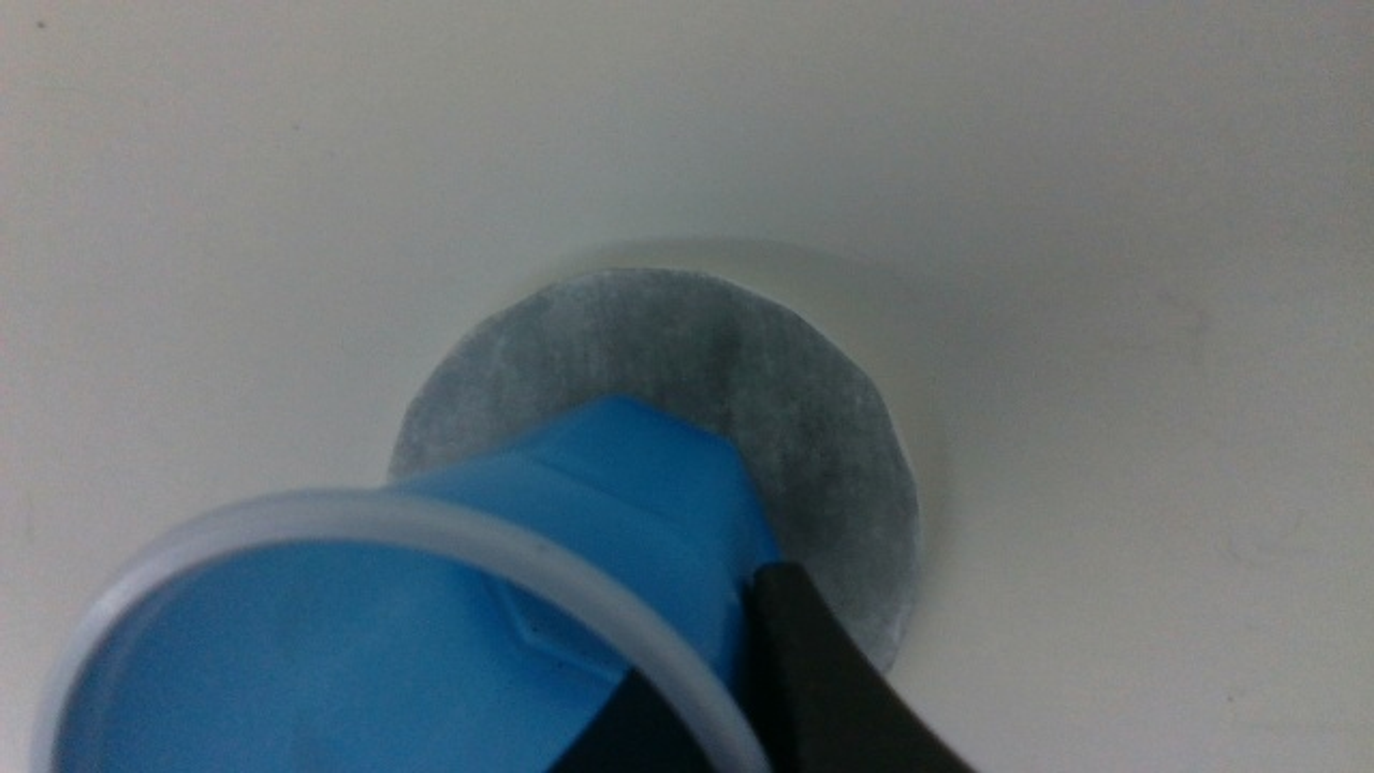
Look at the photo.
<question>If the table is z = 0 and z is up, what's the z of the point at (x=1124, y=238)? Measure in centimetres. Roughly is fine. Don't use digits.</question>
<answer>zero centimetres</answer>
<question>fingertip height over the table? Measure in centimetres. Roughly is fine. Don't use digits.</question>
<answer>four centimetres</answer>
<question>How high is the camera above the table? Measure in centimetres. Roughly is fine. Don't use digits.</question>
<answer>sixteen centimetres</answer>
